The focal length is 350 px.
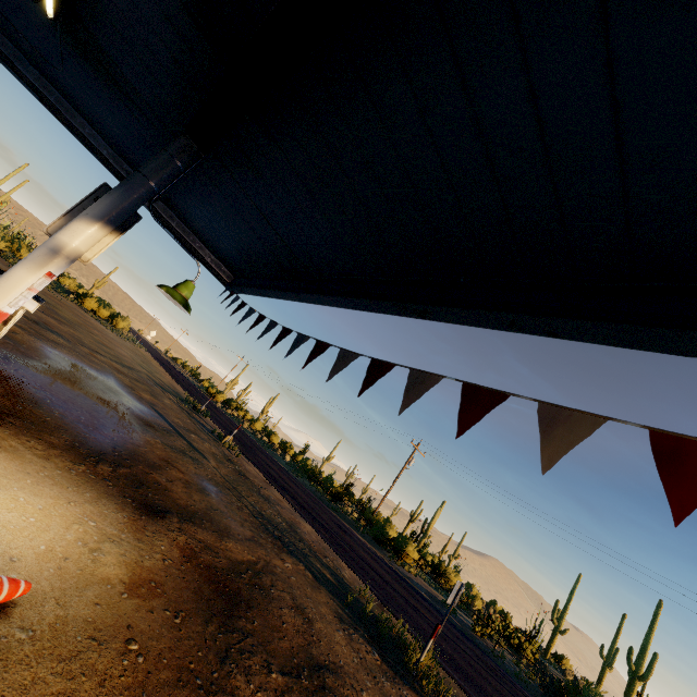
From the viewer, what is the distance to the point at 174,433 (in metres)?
11.7

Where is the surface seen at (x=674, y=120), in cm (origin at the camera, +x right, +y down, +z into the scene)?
(142, -99, 152)

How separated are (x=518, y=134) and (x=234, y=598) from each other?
6.04 meters

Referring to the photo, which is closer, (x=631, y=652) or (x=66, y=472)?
(x=66, y=472)

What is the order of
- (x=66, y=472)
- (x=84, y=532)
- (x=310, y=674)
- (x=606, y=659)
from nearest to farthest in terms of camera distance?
(x=84, y=532), (x=310, y=674), (x=66, y=472), (x=606, y=659)

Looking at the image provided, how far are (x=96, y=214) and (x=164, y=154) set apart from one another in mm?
971

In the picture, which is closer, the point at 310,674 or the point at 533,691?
the point at 310,674

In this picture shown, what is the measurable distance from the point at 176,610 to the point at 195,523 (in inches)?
99.1

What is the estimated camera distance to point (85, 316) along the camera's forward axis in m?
30.4

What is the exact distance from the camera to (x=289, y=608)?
559cm

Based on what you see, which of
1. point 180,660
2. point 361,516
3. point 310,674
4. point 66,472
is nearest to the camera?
point 180,660

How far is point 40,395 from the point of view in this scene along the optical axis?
22.2 feet

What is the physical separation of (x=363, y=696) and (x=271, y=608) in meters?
1.65

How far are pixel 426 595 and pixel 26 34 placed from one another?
2409cm

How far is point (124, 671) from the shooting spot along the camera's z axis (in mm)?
2799

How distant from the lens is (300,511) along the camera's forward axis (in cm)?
1390

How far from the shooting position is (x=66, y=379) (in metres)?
8.84

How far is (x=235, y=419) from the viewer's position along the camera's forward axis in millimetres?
42062

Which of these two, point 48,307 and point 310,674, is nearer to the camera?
point 310,674

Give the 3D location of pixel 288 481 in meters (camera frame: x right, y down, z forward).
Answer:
(-3.58, 7.91, 20.66)

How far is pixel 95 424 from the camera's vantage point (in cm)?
738

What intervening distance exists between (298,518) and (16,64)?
13.2 meters

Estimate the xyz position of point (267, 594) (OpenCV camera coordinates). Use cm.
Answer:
(-129, 391, 555)
